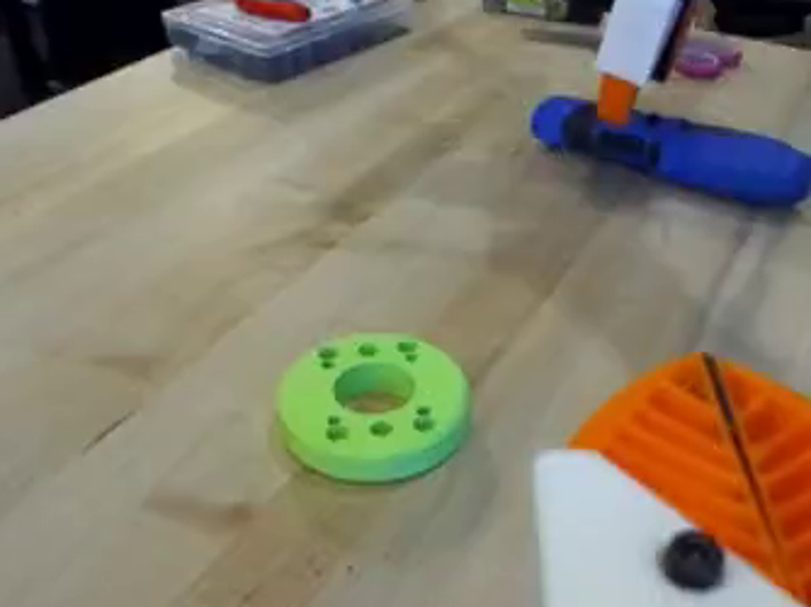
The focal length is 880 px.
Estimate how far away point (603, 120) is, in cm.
62.2
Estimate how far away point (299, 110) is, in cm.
71.6
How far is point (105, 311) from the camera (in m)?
0.488
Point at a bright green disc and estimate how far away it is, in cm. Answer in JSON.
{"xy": [372, 392], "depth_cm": 43.5}
